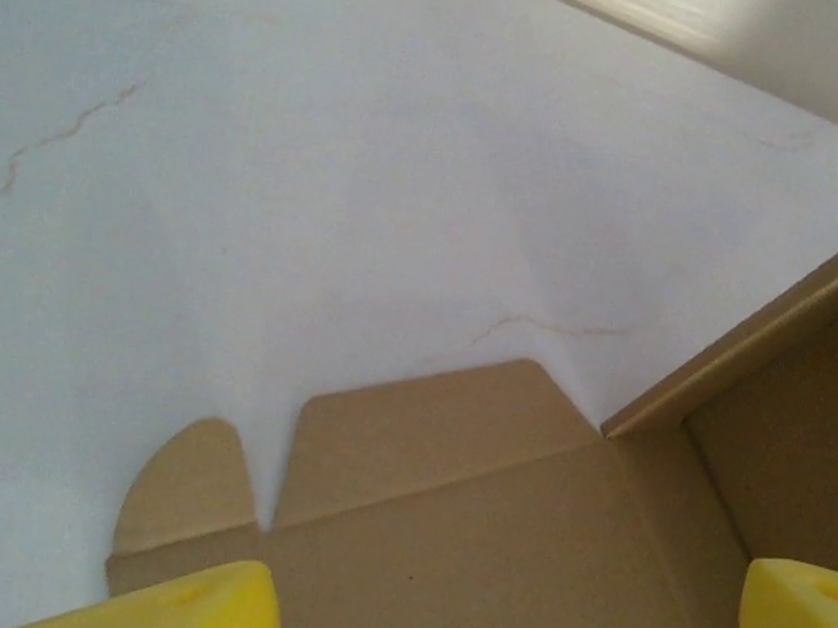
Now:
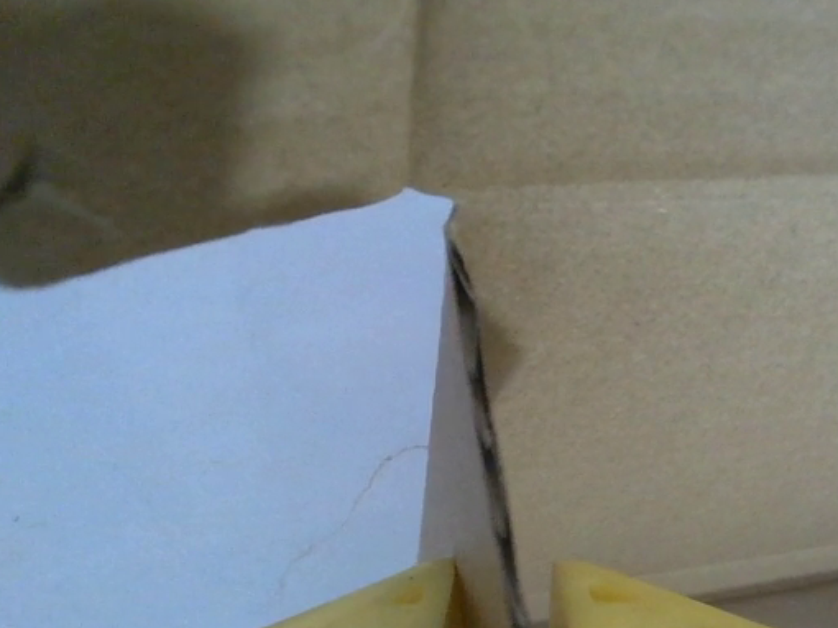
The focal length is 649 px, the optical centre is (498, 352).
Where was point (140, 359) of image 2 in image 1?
[341, 170]
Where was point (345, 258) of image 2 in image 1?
[513, 158]
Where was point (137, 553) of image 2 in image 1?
[310, 309]
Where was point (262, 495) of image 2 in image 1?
[409, 306]
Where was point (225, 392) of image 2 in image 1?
[399, 220]
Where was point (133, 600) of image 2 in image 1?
[301, 341]
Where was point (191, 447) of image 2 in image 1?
[365, 250]
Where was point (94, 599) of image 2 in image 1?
[273, 328]
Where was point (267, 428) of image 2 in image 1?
[424, 259]
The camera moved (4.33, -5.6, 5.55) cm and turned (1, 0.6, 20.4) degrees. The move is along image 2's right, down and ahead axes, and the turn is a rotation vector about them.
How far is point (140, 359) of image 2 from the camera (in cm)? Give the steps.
In image 1: (341, 170)
Lens distortion: small
With the camera's turn undone = (341, 170) rotated by (-1, -0.6, -20.4) degrees = (283, 249)
Shift in x = 283 − 140 = 143 px
Pixels from centre = 283 − 498 = -215 px
Depth = (focal length × move right − pixels from centre × move ahead) ÷ shift = (649 × 4.33 − (-215) × 5.55) ÷ 143 = (2810.17 − (-1193.25)) ÷ 143 = 4003.42 ÷ 143 = 28.0 cm
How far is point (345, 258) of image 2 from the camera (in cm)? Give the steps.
In image 1: (513, 158)
Lens distortion: small
With the camera's turn undone = (513, 158) rotated by (-1, -0.6, -20.4) degrees = (440, 178)
Shift in x = 440 − 345 = 95 px
Pixels from centre = 440 − 498 = -58 px
Depth = (focal length × move right − pixels from centre × move ahead) ÷ shift = (649 × 4.33 − (-58) × 5.55) ÷ 95 = (2810.17 − (-321.9)) ÷ 95 = 3132.07 ÷ 95 = 33.0 cm
